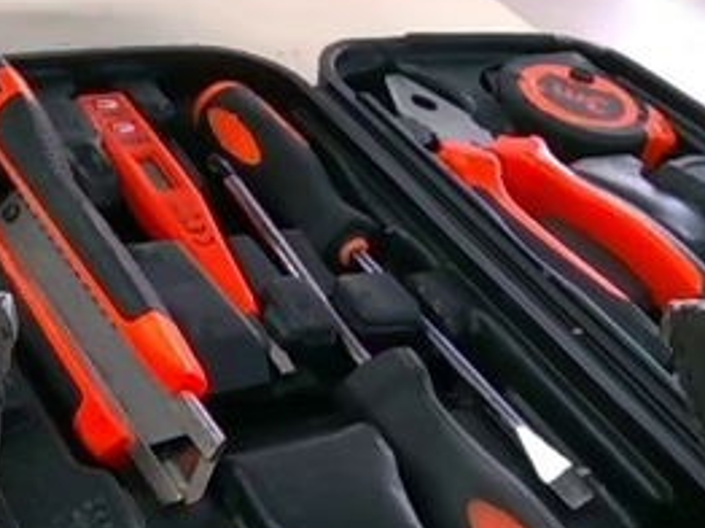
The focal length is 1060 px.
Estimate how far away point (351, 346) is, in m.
0.247
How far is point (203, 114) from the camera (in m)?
0.311
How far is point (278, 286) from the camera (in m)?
0.255
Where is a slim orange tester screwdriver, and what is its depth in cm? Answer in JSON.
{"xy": [146, 187], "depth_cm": 26.9}
